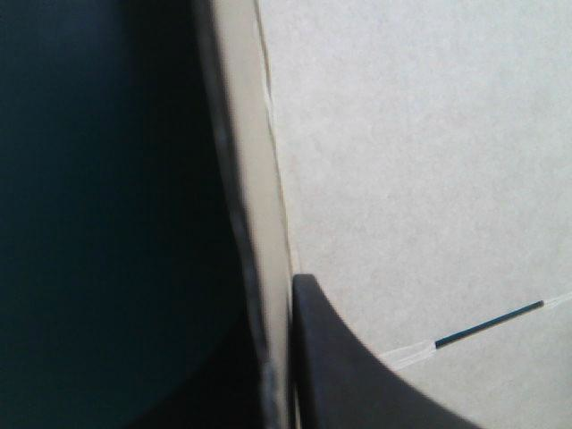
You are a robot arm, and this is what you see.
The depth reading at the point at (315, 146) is 148 mm.
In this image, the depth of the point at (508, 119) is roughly 172 mm.
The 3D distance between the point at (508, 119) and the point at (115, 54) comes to 142 mm.
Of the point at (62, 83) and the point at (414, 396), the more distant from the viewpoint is the point at (62, 83).
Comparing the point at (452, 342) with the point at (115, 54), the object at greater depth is the point at (452, 342).
